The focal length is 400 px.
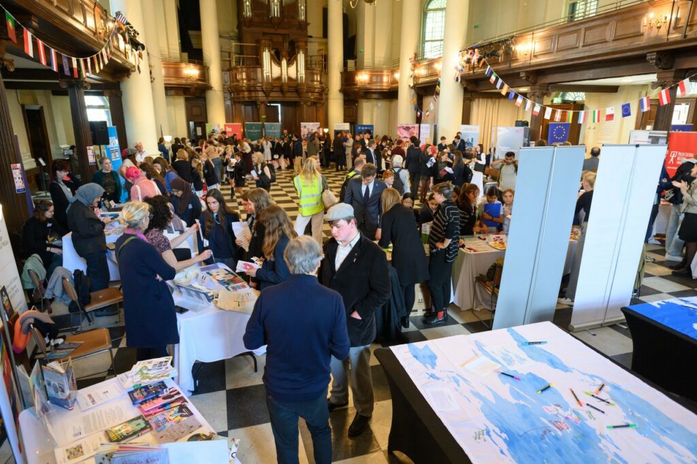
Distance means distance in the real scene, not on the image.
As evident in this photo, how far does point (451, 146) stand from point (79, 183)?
323 inches

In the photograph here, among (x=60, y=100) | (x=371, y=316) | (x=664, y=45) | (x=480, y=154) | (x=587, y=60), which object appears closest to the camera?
(x=371, y=316)

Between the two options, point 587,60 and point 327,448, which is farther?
point 587,60

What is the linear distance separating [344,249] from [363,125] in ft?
49.9

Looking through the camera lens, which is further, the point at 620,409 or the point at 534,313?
the point at 534,313

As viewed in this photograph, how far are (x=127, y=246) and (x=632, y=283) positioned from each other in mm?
4696

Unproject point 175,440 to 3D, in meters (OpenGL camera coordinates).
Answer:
(-0.78, -0.94, -1.79)

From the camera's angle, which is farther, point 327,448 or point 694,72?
point 694,72

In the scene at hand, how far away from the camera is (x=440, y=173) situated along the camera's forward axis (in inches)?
327

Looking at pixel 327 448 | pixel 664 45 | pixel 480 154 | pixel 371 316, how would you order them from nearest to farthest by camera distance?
pixel 327 448 < pixel 371 316 < pixel 664 45 < pixel 480 154

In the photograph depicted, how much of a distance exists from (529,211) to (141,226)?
2927 millimetres

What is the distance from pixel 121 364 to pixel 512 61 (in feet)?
35.4

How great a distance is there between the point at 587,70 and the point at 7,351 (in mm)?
10693

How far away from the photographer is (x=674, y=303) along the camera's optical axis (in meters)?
3.19

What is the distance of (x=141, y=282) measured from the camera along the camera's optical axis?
8.45 feet

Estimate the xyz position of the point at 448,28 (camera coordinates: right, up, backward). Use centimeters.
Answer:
(301, 613, -1207)

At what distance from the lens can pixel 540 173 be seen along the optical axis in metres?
3.23

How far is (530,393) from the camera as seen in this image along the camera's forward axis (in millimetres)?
2160

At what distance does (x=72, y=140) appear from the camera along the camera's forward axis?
51.4 ft

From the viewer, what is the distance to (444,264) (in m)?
3.98

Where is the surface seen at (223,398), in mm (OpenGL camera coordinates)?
(-973, -1297, -3117)

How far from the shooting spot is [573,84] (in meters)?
11.6

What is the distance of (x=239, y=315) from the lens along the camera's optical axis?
3070 millimetres
